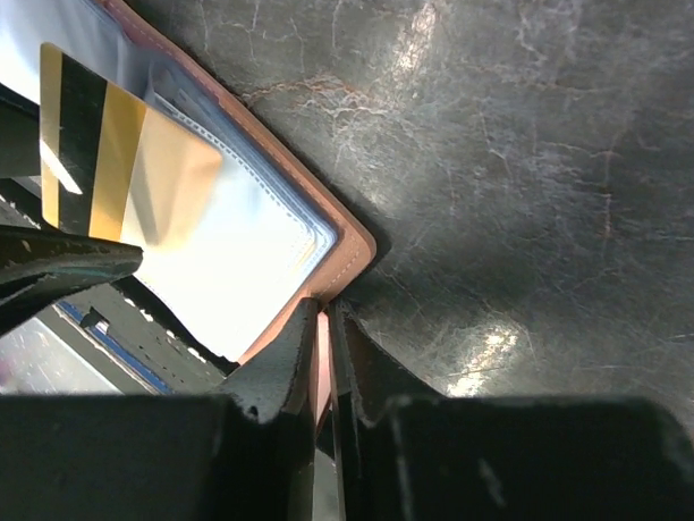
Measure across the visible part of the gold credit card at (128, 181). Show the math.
Actual size ≈ 5.6 cm
Opposite edges: (40, 127), (197, 224)
Size in pixels = √((197 - 40)² + (224 - 127)²) = 185 px
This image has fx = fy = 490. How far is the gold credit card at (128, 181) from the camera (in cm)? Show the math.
Distance = focal length × actual size / size in pixels = 490 × 5.6 / 185 = 14.8 cm
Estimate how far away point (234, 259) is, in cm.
15.4
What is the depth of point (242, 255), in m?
0.152
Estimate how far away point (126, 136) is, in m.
0.141
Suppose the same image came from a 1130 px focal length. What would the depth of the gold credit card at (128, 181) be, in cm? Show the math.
Distance = focal length × actual size / size in pixels = 1130 × 5.6 / 185 = 34.2 cm
